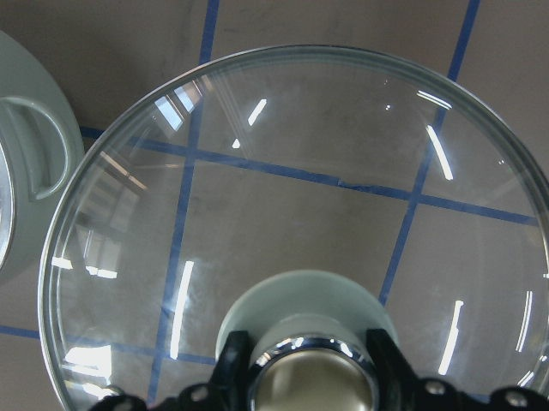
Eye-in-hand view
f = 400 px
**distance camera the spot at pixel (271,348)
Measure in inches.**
5.0

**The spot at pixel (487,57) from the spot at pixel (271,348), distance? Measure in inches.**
14.9

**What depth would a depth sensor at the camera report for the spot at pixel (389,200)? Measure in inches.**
16.3

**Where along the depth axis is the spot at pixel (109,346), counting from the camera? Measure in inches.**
8.3

